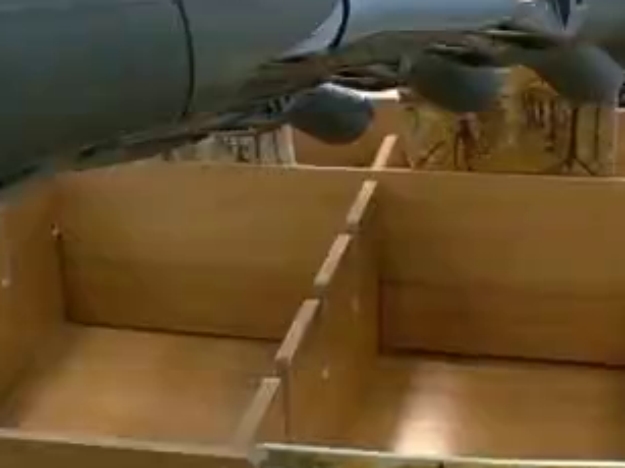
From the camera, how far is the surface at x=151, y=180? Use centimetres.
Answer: 23.6
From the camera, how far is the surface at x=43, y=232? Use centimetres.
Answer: 24.8
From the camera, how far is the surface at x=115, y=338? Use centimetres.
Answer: 24.9
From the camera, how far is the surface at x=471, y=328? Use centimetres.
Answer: 21.8
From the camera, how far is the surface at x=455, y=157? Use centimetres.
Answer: 21.1
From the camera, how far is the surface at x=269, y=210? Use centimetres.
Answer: 22.7
